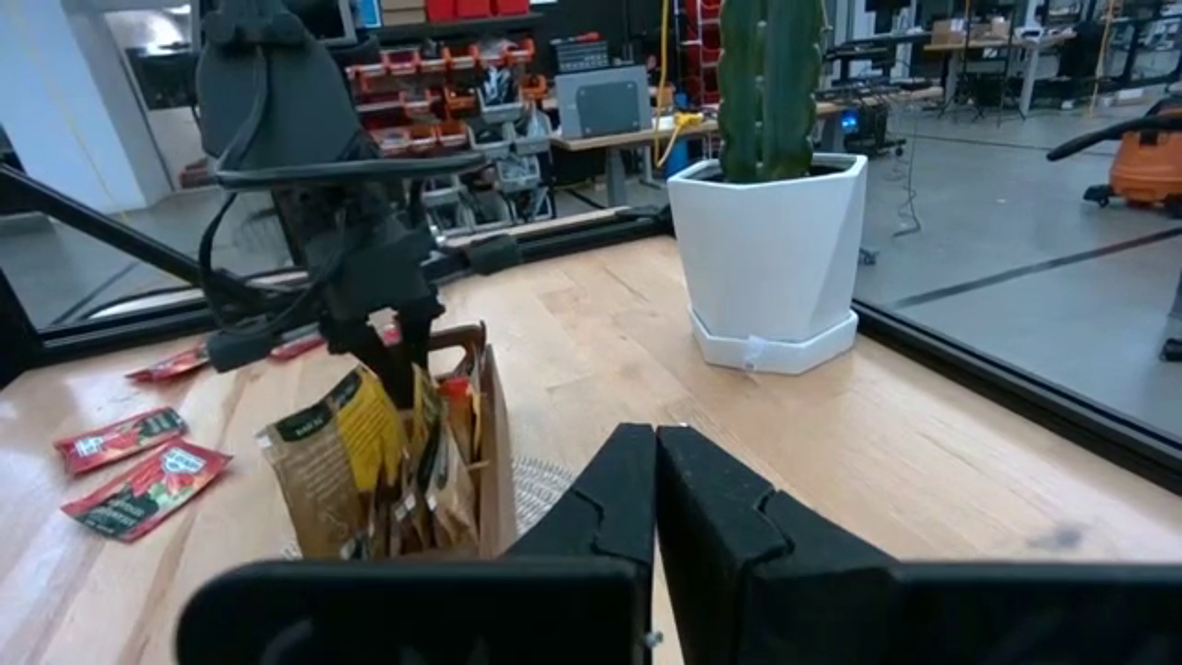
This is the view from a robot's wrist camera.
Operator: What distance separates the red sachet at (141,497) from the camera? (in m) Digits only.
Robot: 0.382
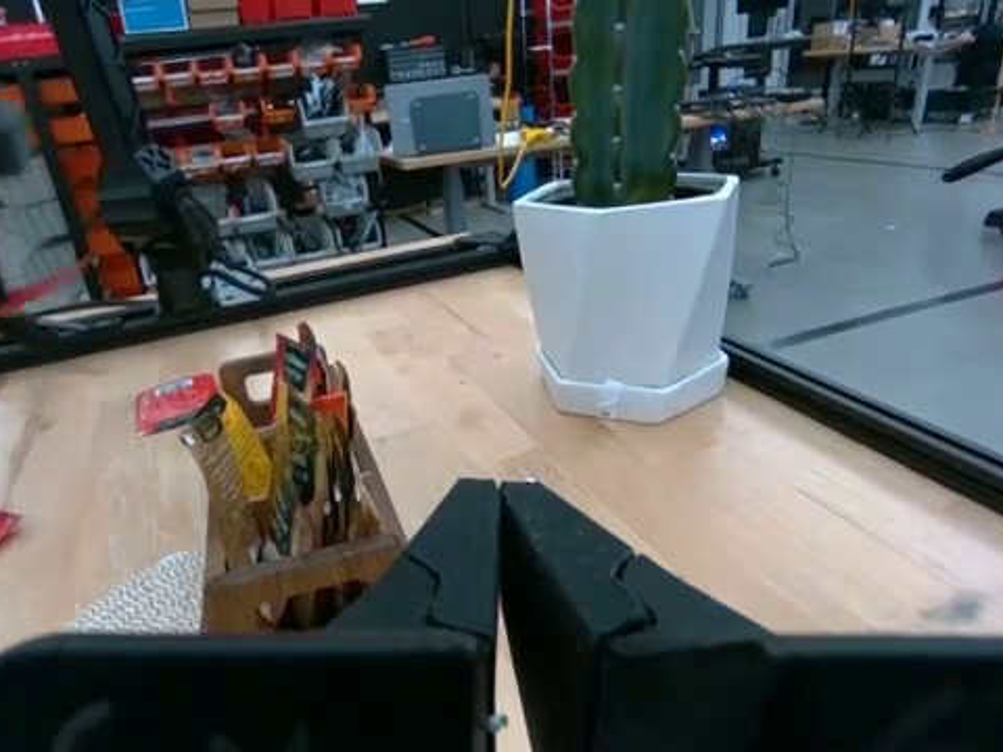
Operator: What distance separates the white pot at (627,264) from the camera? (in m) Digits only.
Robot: 0.400
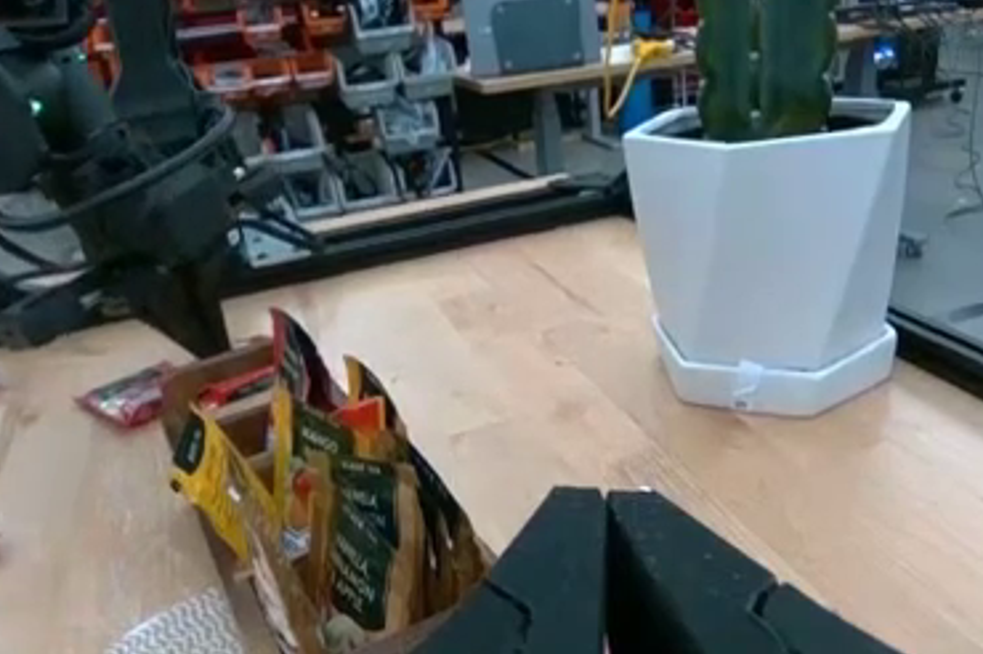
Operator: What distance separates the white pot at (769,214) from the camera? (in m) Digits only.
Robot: 0.400
